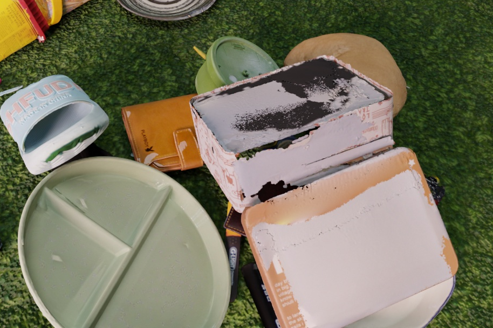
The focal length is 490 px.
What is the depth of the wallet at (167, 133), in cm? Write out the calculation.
Endpoints: (121, 110), (196, 95)
Actual size ≈ 9.7 cm
Apparent size = sqrt((196 - 121)^2 + (110 - 95)^2) = 76 px
Depth = focal length * actual size / apparent size = 490 * 9.7 / 76 = 62.5 cm
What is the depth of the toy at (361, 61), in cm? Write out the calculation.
Endpoints: (293, 47), (406, 100)
Actual size ≈ 16.1 cm
Apparent size = sqrt((406 - 293)^2 + (100 - 47)^2) = 125 px
Depth = focal length * actual size / apparent size = 490 * 16.1 / 125 = 63.1 cm
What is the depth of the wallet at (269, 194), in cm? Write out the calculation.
Endpoints: (240, 236), (316, 177)
Actual size ≈ 10.4 cm
Apparent size = sqrt((316 - 240)^2 + (236 - 177)^2) = 96 px
Depth = focal length * actual size / apparent size = 490 * 10.4 / 96 = 53.1 cm
